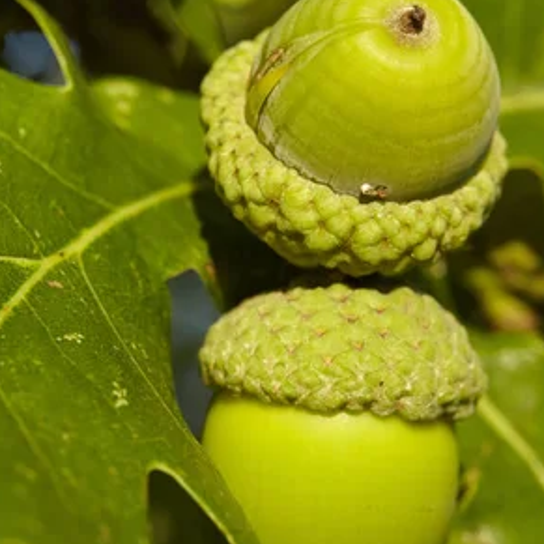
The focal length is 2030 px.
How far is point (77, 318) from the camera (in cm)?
13.6
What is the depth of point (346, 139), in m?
0.136
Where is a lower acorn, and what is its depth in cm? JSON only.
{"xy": [341, 449], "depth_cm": 13.9}
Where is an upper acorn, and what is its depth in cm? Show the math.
Pixel: (361, 126)
Edges: (242, 219), (477, 25)
Span in the image = sqrt((477 - 242)**2 + (219 - 25)**2) = 305 px
Actual span ~ 2.1 cm
Distance from the camera = focal length * actual span / span in the image = 2030 * 2.1 / 305 = 14.0 cm
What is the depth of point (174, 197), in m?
0.157
